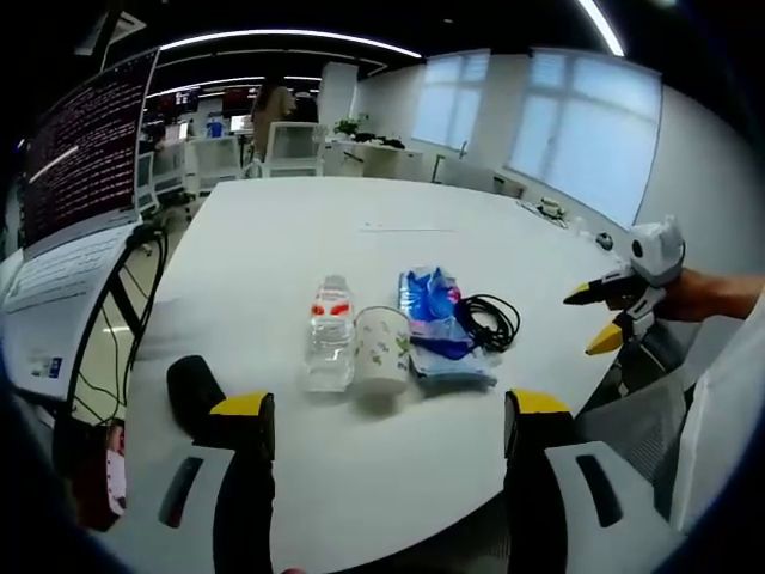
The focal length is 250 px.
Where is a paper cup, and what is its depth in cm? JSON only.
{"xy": [383, 350], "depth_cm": 23.8}
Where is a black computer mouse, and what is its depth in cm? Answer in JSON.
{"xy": [194, 385], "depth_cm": 18.7}
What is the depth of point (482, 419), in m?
0.247
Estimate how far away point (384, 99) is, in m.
4.548
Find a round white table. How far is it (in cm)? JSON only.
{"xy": [300, 227], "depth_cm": 55.9}
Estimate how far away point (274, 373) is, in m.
0.248
